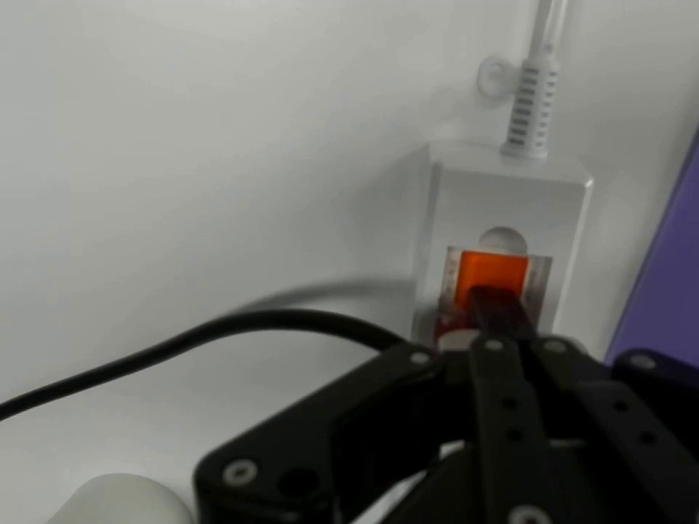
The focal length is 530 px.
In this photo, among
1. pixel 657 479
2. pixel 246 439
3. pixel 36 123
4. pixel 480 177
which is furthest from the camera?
pixel 36 123

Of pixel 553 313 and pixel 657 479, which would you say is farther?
pixel 553 313

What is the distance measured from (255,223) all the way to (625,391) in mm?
149

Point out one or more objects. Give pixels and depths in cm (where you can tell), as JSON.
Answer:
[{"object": "extension cord", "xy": [512, 203]}, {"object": "orange switch", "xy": [493, 269], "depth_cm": 16.8}]

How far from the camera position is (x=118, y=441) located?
25.9cm

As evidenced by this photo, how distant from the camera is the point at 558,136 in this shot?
0.185 meters

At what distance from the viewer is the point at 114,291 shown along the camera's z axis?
0.751ft

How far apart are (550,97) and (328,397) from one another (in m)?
0.117

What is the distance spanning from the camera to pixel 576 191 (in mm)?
155

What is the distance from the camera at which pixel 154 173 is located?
0.681ft

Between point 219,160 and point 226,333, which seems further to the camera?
point 226,333

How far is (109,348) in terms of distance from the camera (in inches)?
9.44

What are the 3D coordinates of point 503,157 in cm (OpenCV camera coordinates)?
(5.0, -3.4, 16.8)

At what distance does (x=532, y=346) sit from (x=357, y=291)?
0.100 meters

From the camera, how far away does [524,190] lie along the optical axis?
157 mm

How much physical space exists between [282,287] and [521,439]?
146 mm

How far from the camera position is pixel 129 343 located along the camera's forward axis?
0.780 feet

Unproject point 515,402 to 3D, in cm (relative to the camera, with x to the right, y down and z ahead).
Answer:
(3.0, 2.6, 9.5)
